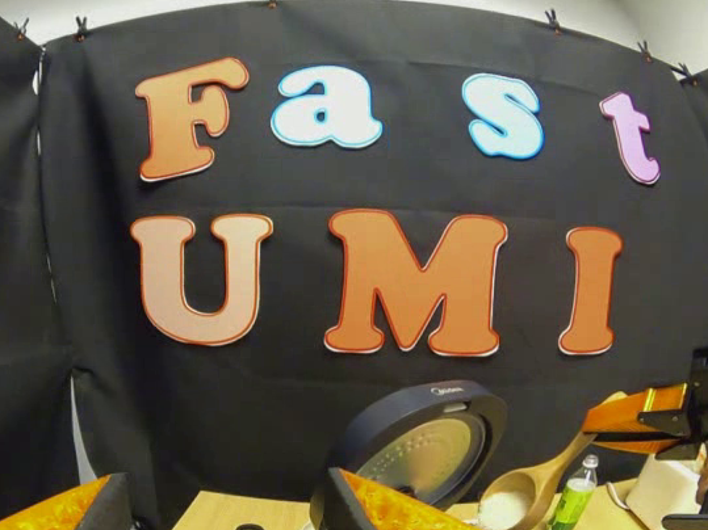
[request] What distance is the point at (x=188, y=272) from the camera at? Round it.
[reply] Around 0.87 metres.
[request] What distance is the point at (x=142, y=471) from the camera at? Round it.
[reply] Around 0.92 metres.
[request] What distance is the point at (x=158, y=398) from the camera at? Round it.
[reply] Around 0.92 metres.
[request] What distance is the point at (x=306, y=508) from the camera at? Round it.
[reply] Around 0.78 metres.
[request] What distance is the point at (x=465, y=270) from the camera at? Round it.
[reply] Around 0.87 metres.
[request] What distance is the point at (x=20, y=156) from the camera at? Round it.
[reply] Around 0.76 metres.
